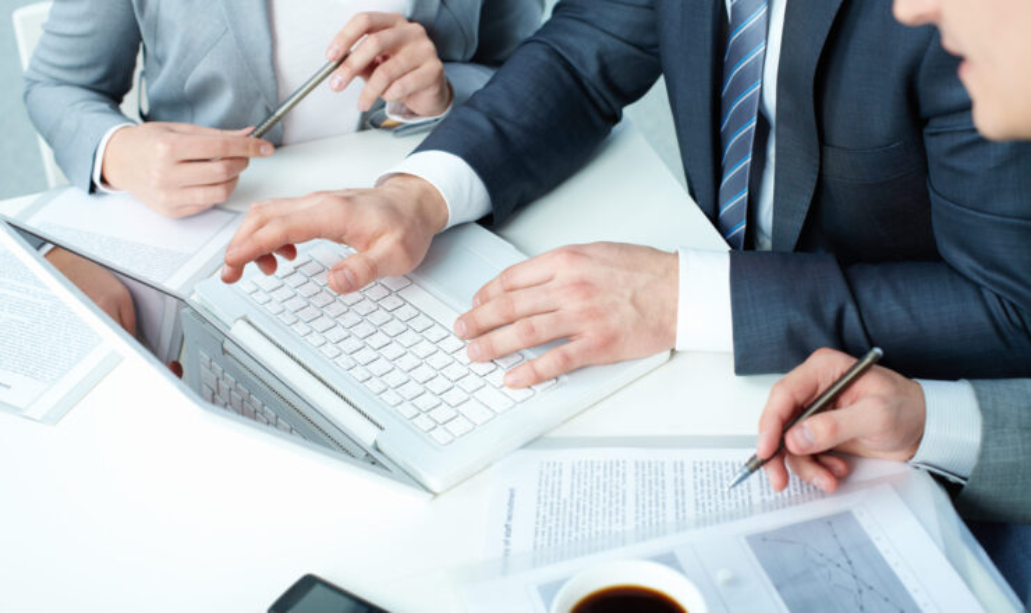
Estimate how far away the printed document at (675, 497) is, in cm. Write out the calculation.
Edge pixels: (493, 495), (823, 495)
True size ≈ 25.7 cm
Apparent size = 823 - 493 = 330 px
Focal length ≈ 890 px
Depth = focal length × true size / apparent size = 890 × 25.7 / 330 = 69.3 cm
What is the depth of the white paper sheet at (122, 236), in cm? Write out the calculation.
Edge pixels: (5, 215), (225, 246)
True size ≈ 25.4 cm
Apparent size = √((225 - 5)² + (246 - 215)²) = 222 px
Depth = focal length × true size / apparent size = 890 × 25.4 / 222 = 101.8 cm
